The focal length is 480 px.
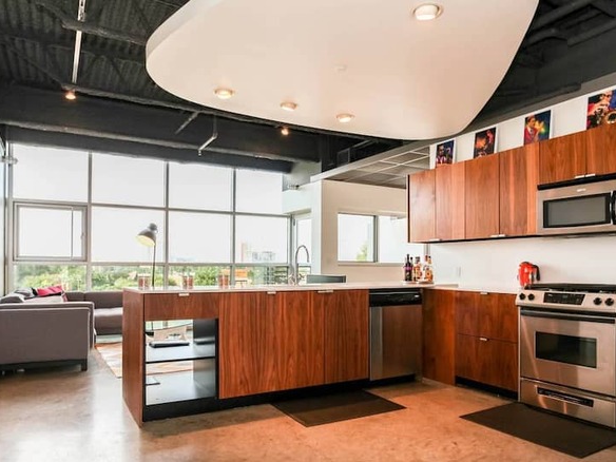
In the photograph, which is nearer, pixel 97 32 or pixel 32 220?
pixel 97 32

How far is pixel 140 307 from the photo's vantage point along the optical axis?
137 inches

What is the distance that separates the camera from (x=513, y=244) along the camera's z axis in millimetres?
4643

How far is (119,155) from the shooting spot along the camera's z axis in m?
8.22

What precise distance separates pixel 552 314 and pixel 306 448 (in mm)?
2134

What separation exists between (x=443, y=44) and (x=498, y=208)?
1.93 m

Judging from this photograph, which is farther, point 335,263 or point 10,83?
point 335,263

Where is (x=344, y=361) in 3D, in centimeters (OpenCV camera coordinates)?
(33, 116, 425)

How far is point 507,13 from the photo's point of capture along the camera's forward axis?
264 centimetres

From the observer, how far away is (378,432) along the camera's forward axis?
328 cm

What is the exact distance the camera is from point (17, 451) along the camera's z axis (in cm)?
302

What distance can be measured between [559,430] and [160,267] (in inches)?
295

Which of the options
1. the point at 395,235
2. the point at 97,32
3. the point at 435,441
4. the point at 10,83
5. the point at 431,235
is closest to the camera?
the point at 435,441

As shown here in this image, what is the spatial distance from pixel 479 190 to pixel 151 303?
10.2 ft

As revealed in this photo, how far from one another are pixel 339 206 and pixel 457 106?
4989mm

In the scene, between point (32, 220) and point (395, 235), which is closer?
point (32, 220)

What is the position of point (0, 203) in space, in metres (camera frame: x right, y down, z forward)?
(-4.36, -0.40, 6.90)

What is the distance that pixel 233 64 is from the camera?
3308 millimetres

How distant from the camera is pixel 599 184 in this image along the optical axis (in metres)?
3.56

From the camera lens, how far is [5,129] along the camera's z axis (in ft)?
23.9

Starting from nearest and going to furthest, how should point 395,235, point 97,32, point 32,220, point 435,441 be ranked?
point 435,441 < point 97,32 < point 32,220 < point 395,235

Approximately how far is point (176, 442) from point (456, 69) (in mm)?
3158

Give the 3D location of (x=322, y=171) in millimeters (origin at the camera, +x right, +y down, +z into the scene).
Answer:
(270, -1116, 8933)
